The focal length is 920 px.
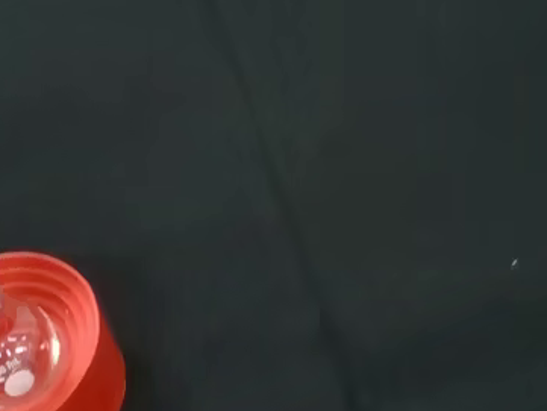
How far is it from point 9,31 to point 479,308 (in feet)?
1.18

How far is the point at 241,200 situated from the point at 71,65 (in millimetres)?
162

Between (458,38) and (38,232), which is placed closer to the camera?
(38,232)

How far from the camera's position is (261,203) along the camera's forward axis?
19.77 inches

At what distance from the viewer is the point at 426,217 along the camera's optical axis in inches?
19.18

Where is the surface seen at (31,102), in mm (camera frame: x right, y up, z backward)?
(-151, 64, -567)

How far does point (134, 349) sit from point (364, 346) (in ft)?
0.36

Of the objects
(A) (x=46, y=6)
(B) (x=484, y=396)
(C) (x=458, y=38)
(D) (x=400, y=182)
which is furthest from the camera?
(A) (x=46, y=6)

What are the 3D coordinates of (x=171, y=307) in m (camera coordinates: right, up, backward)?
(-0.051, -0.051, -0.466)

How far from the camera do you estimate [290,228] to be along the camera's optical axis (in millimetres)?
491

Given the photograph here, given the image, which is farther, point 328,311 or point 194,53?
point 194,53

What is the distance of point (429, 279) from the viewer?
0.46m

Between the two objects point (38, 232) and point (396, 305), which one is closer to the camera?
point (396, 305)

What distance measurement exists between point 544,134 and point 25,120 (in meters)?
0.30

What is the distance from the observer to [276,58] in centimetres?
57.2

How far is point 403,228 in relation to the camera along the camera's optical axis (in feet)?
1.59

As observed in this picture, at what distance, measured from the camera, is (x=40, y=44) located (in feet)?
1.97

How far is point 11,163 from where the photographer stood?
21.14 inches

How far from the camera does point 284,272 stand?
474 mm

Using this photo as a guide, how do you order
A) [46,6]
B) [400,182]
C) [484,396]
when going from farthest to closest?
1. [46,6]
2. [400,182]
3. [484,396]

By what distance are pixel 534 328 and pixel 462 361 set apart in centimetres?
3.8

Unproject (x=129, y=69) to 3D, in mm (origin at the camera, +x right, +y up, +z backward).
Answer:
(-91, 87, -578)

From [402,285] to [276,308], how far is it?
0.206 feet
